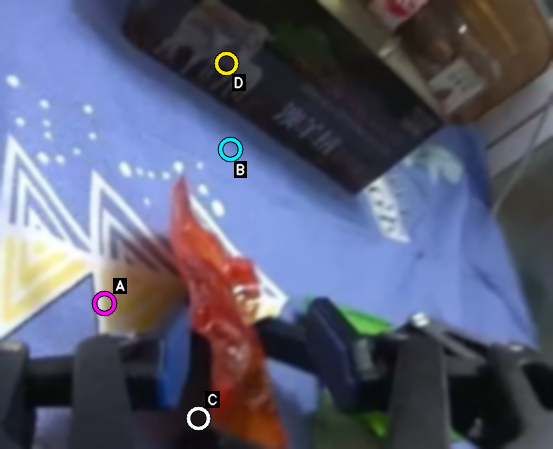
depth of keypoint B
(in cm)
27.1 centimeters
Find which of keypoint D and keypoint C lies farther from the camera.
Keypoint D
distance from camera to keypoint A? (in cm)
16.0 centimeters
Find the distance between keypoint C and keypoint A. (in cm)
4.7 centimeters
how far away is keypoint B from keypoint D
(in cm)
5.0 centimeters
